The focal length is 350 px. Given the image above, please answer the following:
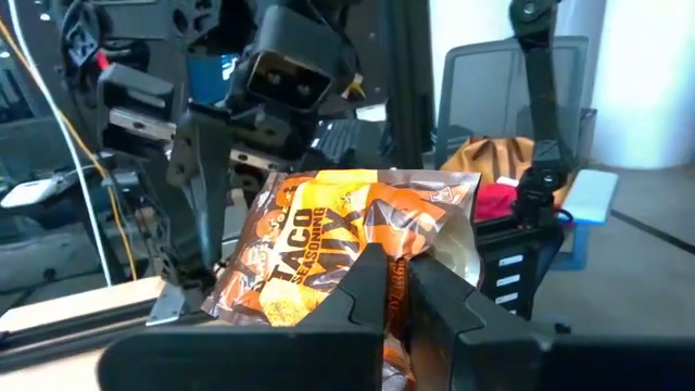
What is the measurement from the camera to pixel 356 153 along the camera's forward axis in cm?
24.5

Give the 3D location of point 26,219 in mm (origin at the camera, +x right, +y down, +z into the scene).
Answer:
(-2251, 145, 2415)

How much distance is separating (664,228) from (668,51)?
4.007ft

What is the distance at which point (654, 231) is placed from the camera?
1823mm

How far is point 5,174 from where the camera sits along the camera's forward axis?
227.8 centimetres

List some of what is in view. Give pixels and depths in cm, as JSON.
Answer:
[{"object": "orange snack packet", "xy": [348, 241], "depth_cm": 11.4}]

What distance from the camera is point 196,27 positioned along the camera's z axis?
0.895ft

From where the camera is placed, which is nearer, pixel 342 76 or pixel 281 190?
pixel 281 190

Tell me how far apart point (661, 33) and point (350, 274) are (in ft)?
10.098

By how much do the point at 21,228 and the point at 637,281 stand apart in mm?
3770

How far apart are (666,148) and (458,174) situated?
321.3cm

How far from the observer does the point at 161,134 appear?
0.214 meters

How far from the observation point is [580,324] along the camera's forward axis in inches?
53.55

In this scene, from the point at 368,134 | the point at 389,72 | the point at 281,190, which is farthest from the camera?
the point at 368,134

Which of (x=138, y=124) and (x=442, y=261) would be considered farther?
(x=138, y=124)

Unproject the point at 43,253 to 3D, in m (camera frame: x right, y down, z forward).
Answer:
(-2.329, 0.415, 2.639)

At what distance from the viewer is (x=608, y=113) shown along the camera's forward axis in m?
2.490

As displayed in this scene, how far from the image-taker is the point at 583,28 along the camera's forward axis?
2.284 m
